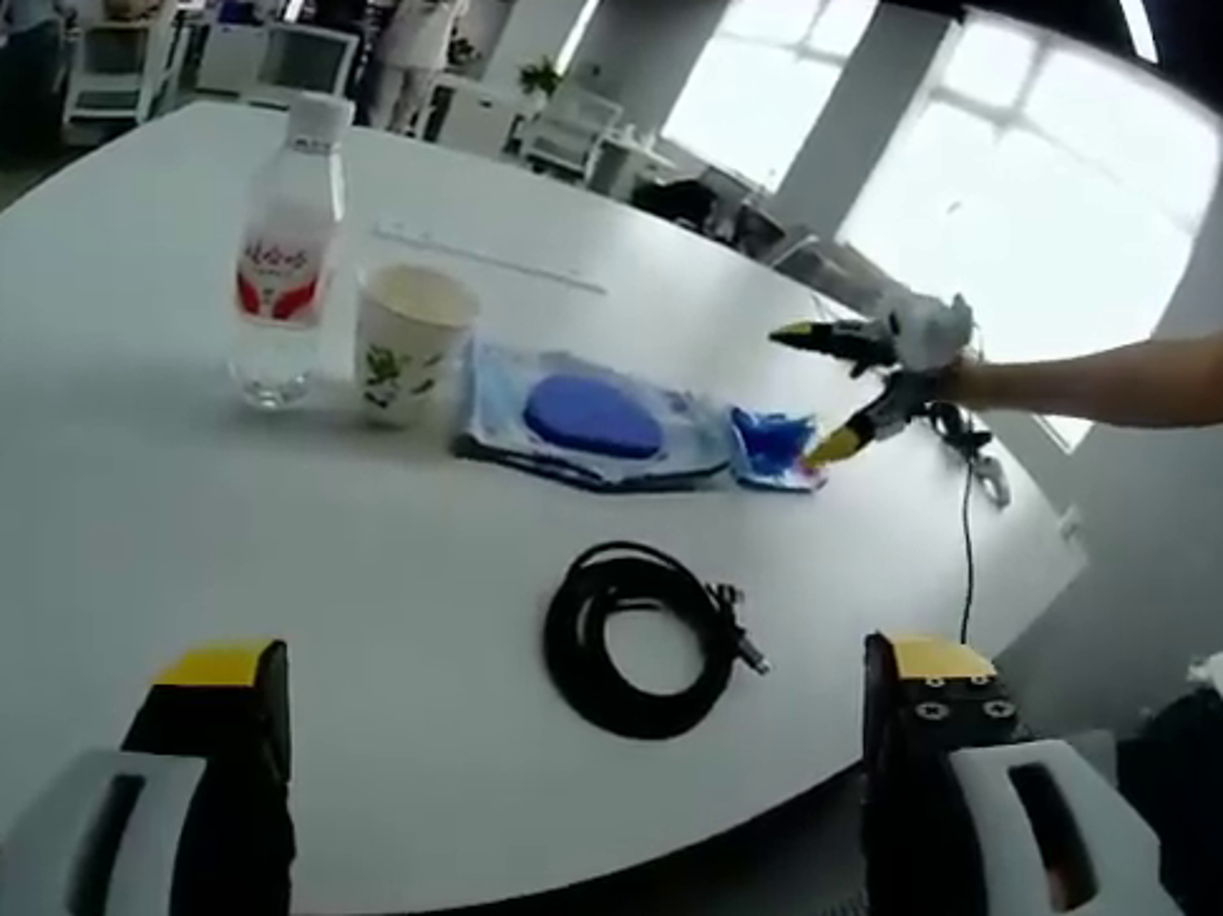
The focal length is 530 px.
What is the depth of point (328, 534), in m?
0.24
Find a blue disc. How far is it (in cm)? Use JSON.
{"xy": [577, 413], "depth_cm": 38.3}
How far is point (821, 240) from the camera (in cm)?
259.4
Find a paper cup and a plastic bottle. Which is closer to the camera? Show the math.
Paper cup: pixel (416, 313), depth: about 27.4 cm
Plastic bottle: pixel (298, 189), depth: about 21.3 cm
Comparison: 21.3 < 27.4
Closer to the camera: plastic bottle
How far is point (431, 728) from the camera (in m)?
0.18
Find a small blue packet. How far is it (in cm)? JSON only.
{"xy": [768, 441], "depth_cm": 46.0}
